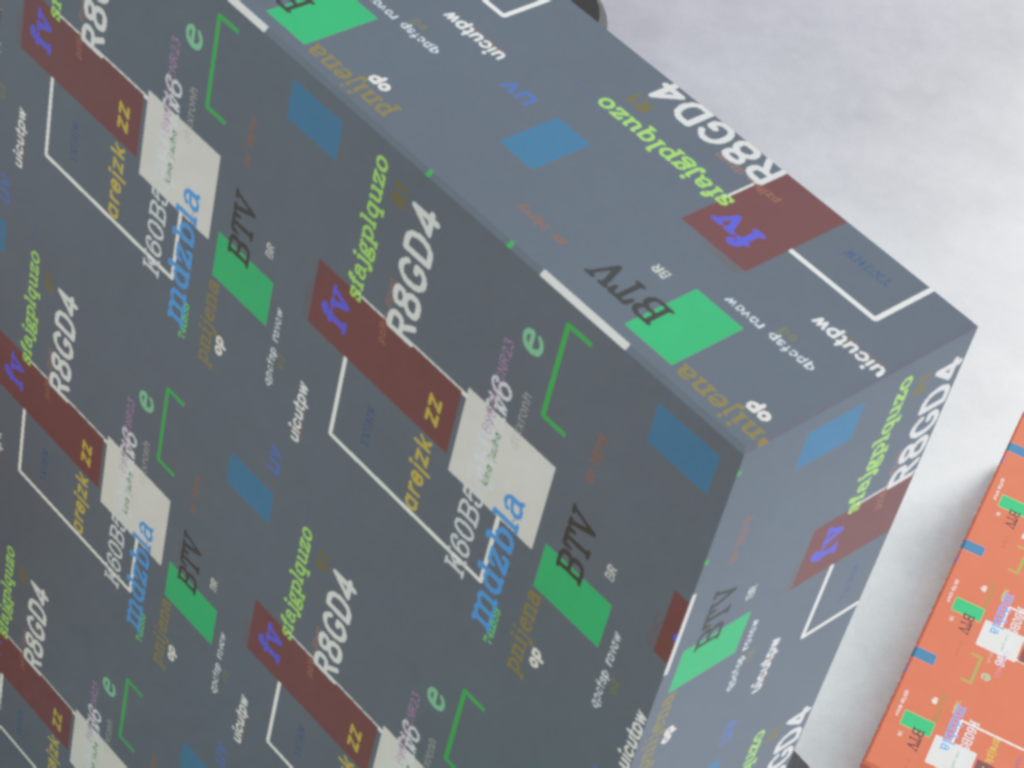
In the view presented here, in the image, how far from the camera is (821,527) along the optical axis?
39.6cm

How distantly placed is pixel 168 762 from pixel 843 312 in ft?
0.71

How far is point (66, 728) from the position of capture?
0.57m

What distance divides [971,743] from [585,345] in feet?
1.27

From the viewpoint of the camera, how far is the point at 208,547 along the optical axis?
48.5 centimetres

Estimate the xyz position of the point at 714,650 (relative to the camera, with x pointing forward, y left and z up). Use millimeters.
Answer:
(398, -32, -43)

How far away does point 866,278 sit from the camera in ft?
1.28

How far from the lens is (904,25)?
3.492 feet

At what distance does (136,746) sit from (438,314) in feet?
0.60

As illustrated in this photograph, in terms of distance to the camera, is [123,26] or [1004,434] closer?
[123,26]

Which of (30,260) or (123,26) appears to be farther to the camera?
(30,260)

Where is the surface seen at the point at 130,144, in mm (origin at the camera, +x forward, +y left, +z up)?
(452, 69, 44)

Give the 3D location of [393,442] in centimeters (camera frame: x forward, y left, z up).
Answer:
(42.3, 2.0, -1.0)

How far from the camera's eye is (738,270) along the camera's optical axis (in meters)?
0.39

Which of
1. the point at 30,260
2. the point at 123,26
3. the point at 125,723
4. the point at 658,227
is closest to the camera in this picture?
the point at 658,227

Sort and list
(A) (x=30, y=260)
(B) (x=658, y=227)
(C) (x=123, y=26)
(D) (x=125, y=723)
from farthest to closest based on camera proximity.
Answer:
(D) (x=125, y=723), (A) (x=30, y=260), (C) (x=123, y=26), (B) (x=658, y=227)

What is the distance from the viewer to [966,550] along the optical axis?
78.3 cm

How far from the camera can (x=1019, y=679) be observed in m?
0.75

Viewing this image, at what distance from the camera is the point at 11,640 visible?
57.1 cm

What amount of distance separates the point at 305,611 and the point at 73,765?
13.0 centimetres

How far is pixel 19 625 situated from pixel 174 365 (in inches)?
4.80

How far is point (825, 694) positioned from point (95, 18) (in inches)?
16.08
